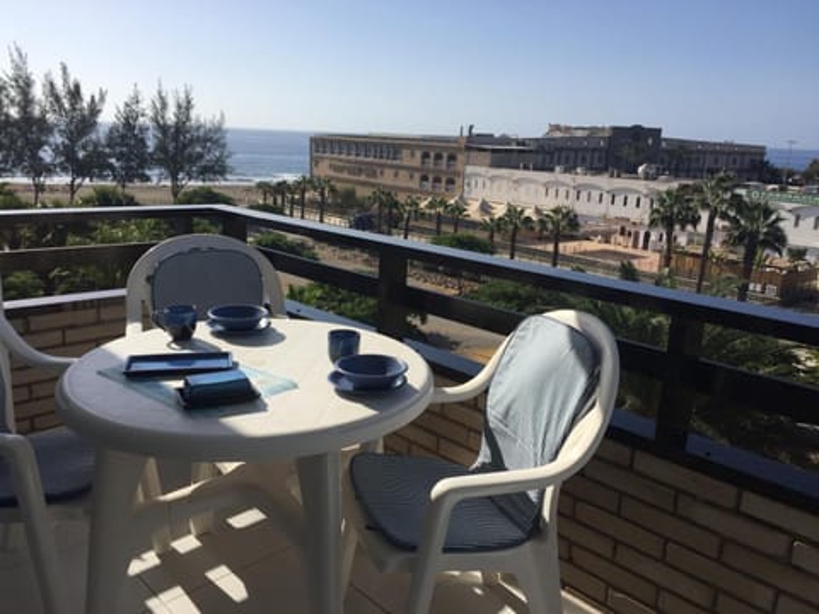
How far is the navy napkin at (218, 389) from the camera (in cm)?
134.1
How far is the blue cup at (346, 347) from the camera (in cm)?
164.4
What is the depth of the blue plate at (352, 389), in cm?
143.6
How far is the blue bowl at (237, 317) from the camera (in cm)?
187.8
